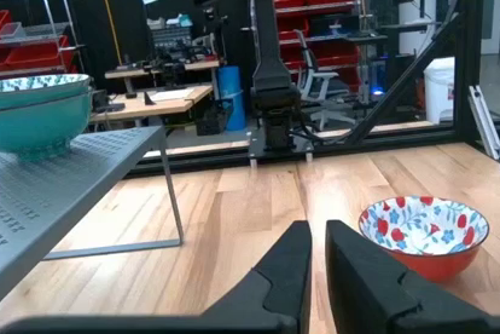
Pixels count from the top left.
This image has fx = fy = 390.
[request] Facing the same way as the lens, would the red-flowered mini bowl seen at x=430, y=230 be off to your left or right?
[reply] Right.
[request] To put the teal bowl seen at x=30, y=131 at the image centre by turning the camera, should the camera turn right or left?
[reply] Left.
